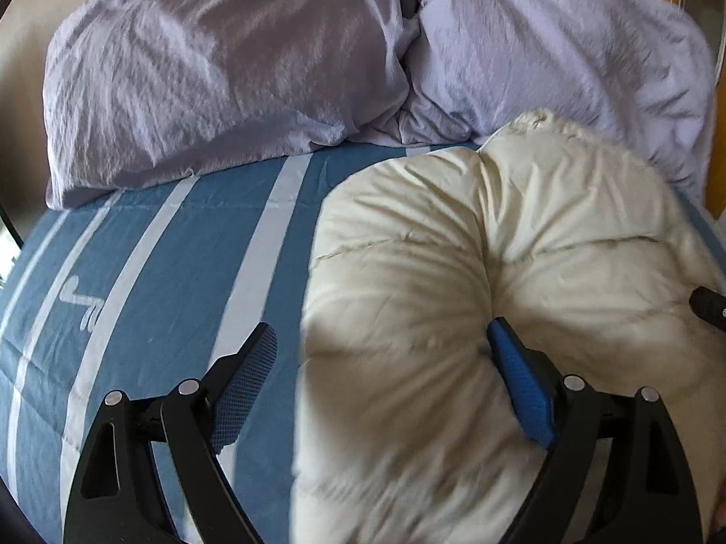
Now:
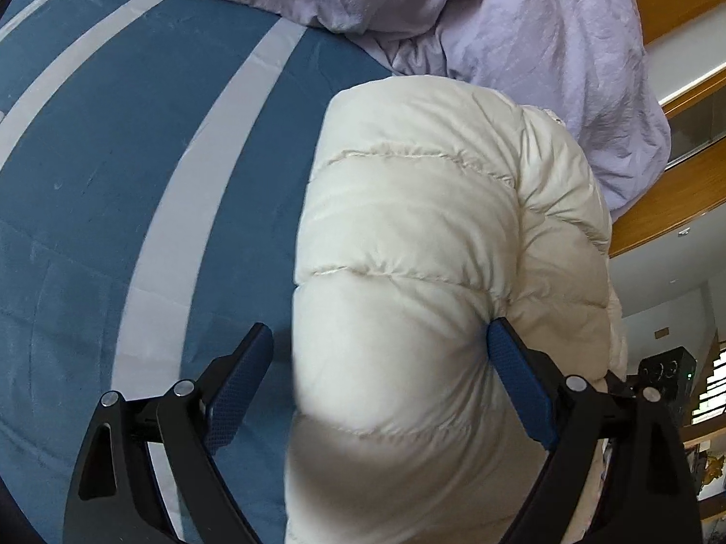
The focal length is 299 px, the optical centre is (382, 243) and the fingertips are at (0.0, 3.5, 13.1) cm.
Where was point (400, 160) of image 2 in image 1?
[357, 254]
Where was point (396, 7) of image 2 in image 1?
[367, 94]
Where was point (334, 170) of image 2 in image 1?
[314, 276]
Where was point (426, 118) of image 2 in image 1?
[374, 212]
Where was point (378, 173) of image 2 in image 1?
[341, 271]
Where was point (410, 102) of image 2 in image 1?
[359, 200]
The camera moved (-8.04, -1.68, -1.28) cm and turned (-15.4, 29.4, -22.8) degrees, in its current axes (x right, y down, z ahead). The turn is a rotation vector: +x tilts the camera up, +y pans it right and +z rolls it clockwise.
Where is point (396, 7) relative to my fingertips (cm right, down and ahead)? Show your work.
In image 1: (367, 94)
Lens distortion: noticeable, but triangulation still works here
With the camera's turn undone = (367, 94) rotated by (15.4, -29.4, 22.8) degrees = (283, -82)
Disparity in x = 283 - 396 = -113 px
Pixels from centre = 283 - 382 = -99 px
Depth = (focal length · move right - pixels from centre · move ahead) / disparity = (299 · (-8.04) - (-99) · (-1.28)) / (-113) = (-2403.96 - 126.72) / (-113) = -2530.68 / (-113) = 22.4 cm
Right of the camera ≈ 1.4 cm
Down from the camera ≈ -22.9 cm
Offset = (right, down, depth) - fingertips = (1.4, -22.9, 22.4) - (0.0, 3.5, 13.1) = (1.4, -26.4, 9.3) cm
Is that point where the fingertips would close? no
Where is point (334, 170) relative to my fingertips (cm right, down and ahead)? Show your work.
In image 1: (314, 276)
Lens distortion: small
With the camera's turn undone = (314, 276) rotated by (15.4, -29.4, 22.8) degrees = (118, 115)
Disparity in x = 118 - 334 = -216 px
Pixels from centre = 118 - 382 = -264 px
Depth = (focal length · move right - pixels from centre · move ahead) / disparity = (299 · (-8.04) - (-264) · (-1.28)) / (-216) = (-2403.96 - 337.92) / (-216) = -2741.88 / (-216) = 12.7 cm
Right of the camera = (x - centre x) · depth / focal length = (334 - 382) · 12.7 / 299 = -2.0 cm
Down from the camera = (y - centre y) · depth / focal length = (170 - 243) · 12.7 / 299 = -3.1 cm
Offset = (right, down, depth) - fingertips = (-2.0, -3.1, 12.7) - (0.0, 3.5, 13.1) = (-2.0, -6.6, -0.4) cm
Is that point where the fingertips would close? no
